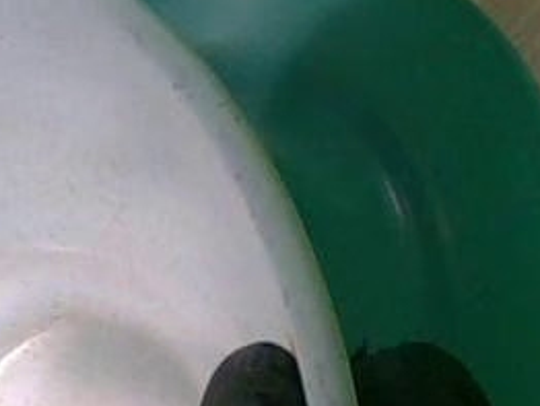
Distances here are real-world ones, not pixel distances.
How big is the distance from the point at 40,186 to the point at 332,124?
63 mm

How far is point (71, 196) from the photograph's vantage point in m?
0.133

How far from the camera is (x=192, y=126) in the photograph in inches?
3.24

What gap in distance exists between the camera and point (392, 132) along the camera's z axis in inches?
6.46

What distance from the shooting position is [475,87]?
159 mm

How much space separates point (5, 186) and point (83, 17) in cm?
5.0

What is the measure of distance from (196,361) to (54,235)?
34 mm

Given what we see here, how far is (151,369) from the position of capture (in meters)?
0.134

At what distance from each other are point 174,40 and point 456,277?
79 mm

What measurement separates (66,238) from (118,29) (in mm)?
57

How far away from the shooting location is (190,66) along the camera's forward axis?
8.1cm

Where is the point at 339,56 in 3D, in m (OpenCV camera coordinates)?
(0.014, -0.030, 0.177)

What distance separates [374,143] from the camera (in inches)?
6.51

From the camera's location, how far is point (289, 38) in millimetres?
187

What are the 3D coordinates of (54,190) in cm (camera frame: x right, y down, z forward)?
(-3.5, -0.2, 13.5)

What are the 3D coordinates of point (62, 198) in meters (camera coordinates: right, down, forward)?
(-0.033, 0.000, 0.134)

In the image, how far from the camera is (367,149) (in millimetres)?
165

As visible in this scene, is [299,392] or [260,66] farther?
[260,66]

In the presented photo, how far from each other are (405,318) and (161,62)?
7.8cm
